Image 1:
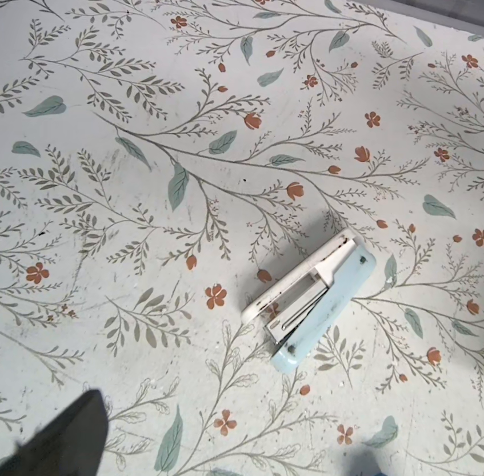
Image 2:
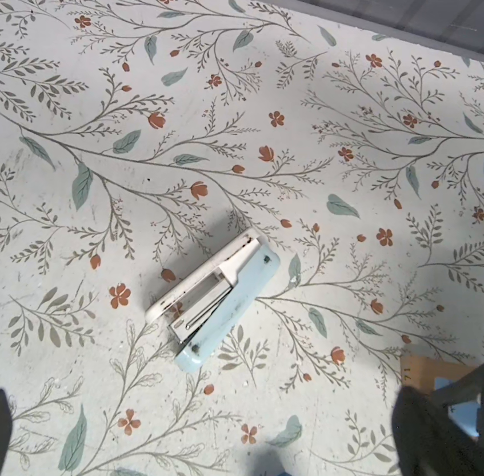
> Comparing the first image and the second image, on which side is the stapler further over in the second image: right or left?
left
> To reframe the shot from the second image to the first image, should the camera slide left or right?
left
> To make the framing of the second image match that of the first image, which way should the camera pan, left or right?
left
